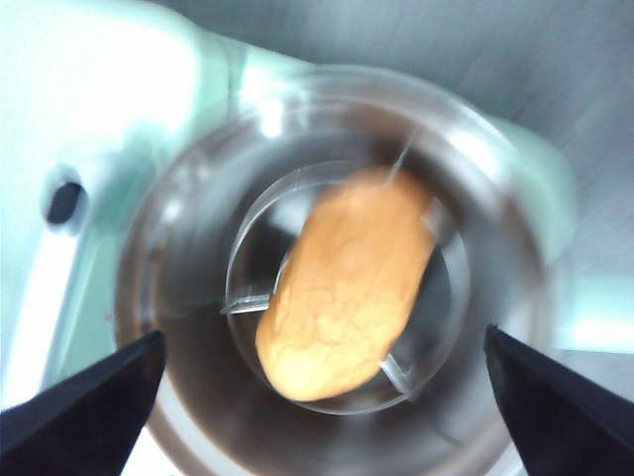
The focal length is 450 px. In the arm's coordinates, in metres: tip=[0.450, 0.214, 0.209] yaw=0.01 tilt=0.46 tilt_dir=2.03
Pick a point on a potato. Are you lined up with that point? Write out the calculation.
Potato: at (340, 307)
Where the gripper would land: (358, 313)
Error right in the picture ≈ -0.008 m
Error up in the picture ≈ 0.002 m
Picture right, in the arm's axes = (cos(yaw), sin(yaw)) = (cos(0.01), sin(0.01)) = (1.000, 0.010)
Picture up, in the arm's axes = (-sin(yaw), cos(yaw)) = (-0.010, 1.000)
Move = error right · picture right + error up · picture up = -0.008 · (1.000, 0.010) + 0.002 · (-0.010, 1.000) = (-0.008, 0.002) m
New position = tip + move = (0.450, 0.214) + (-0.008, 0.002) = (0.442, 0.216) m
Distance to move = √((-0.008)² + 0.002²) = 0.008 m
Lined up (within 0.02 m)? 0.008 < 0.02, so yes
